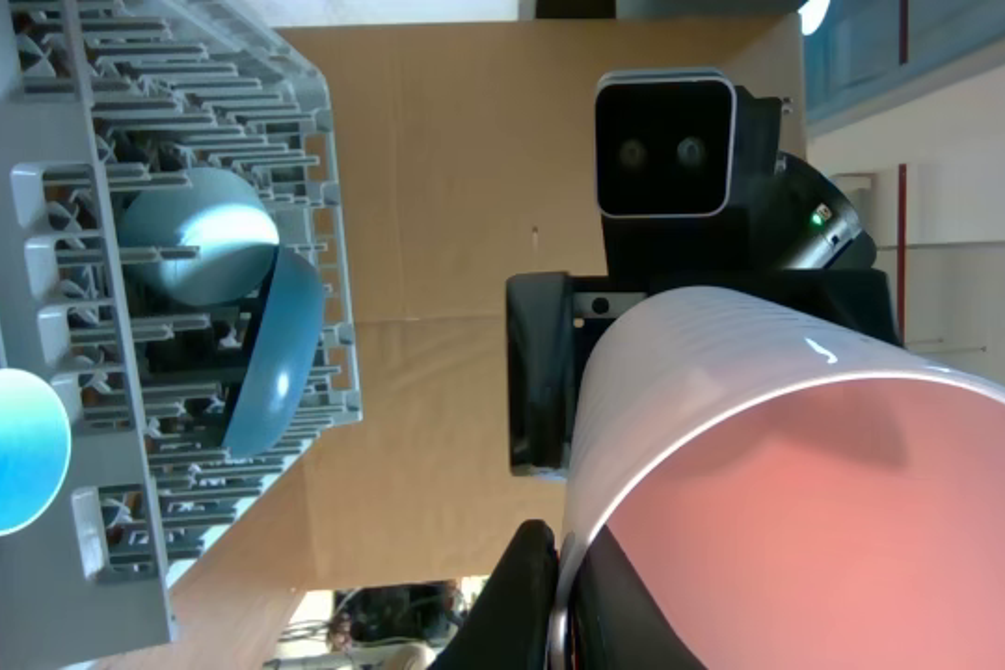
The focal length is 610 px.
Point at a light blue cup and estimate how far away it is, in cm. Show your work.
Position in the image: (15, 417)
Opposite edges: (17, 369), (17, 529)
Span in pixels = 529 − 369 = 160 px
True span ≈ 7.6 cm
Distance = focal length × true span ÷ span in pixels = 610 × 7.6 ÷ 160 = 29.0 cm
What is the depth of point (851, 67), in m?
2.679
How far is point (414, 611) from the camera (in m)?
2.508
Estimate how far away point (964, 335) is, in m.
2.517
